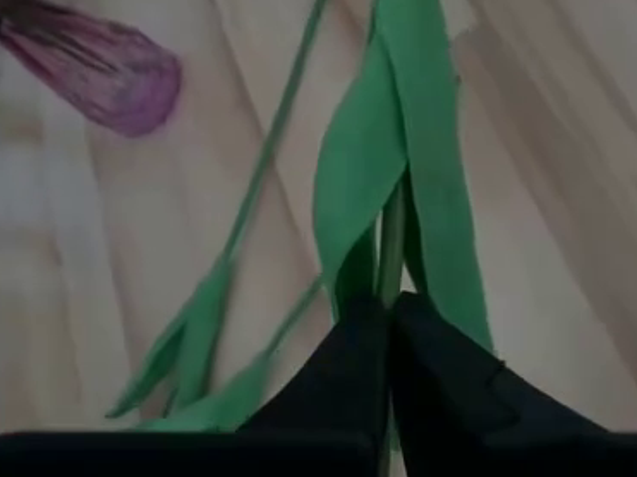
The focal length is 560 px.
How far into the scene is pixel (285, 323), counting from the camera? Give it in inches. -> 11.7 in.
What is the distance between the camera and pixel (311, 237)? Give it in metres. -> 0.299 m.
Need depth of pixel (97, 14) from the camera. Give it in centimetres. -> 45.0 cm.
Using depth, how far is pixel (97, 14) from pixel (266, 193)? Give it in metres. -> 0.251 m.
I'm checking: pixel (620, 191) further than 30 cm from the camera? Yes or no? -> No.
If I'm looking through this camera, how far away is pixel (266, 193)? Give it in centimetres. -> 32.1 cm.
